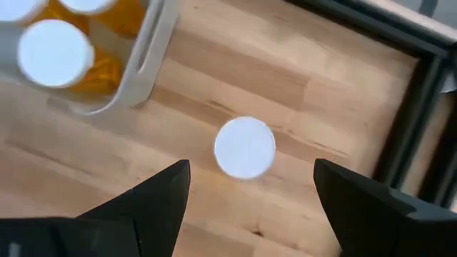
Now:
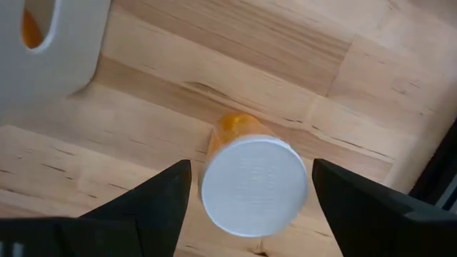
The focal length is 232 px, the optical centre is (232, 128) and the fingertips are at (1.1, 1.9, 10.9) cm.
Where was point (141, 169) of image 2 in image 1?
[173, 159]
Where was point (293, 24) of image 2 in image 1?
[271, 66]
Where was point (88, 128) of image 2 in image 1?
[142, 129]
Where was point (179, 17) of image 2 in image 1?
[203, 62]
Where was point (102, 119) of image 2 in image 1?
[152, 124]
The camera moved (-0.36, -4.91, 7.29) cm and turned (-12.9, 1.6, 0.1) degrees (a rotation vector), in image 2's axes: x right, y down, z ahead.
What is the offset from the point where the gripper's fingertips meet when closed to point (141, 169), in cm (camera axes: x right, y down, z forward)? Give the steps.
In image 1: (173, 159)
Lens distortion: small
Without the rotation = (173, 159) rotated by (12.9, -1.6, -0.1) degrees = (166, 107)
Disparity in y = 107 − 169 = -62 px
Pixels from centre = 107 − 128 = -21 px
Depth = (focal length × move down − pixels from centre × move ahead) / disparity = (232 × (-4.91) − (-21) × 7.29) / (-62) = (-1139.12 − (-153.09)) / (-62) = -986.03 / (-62) = 15.9 cm
Right of the camera = (x − centre x) × depth / focal length = (141 − 232) × 15.9 / 232 = -6.2 cm
Down from the camera = (y − centre y) × depth / focal length = (169 − 128) × 15.9 / 232 = 2.8 cm
Offset = (right, down, depth) − fingertips = (-6.2, 2.8, 15.9) − (1.1, 1.9, 10.9) = (-7.3, 0.9, 5.0) cm
If I closed now, would that point be between the fingertips? no
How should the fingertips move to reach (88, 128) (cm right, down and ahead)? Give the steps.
In image 1: (142, 129)
Lens distortion: small
Without the rotation = (142, 129) rotated by (12.9, -1.6, -0.1) degrees = (132, 76)
Disparity in y = 76 − 128 = -52 px
Pixels from centre = 76 − 128 = -52 px
Depth = (focal length × move down − pixels from centre × move ahead) / disparity = (232 × (-4.91) − (-52) × 7.29) / (-52) = (-1139.12 − (-379.08)) / (-52) = -760.04 / (-52) = 14.6 cm
Right of the camera = (x − centre x) × depth / focal length = (88 − 232) × 14.6 / 232 = -9.1 cm
Down from the camera = (y − centre y) × depth / focal length = (128 − 128) × 14.6 / 232 = 0.0 cm
Offset = (right, down, depth) − fingertips = (-9.1, 0.0, 14.6) − (1.1, 1.9, 10.9) = (-10.2, -1.9, 3.7) cm
If I closed now, would that point be between the fingertips? no
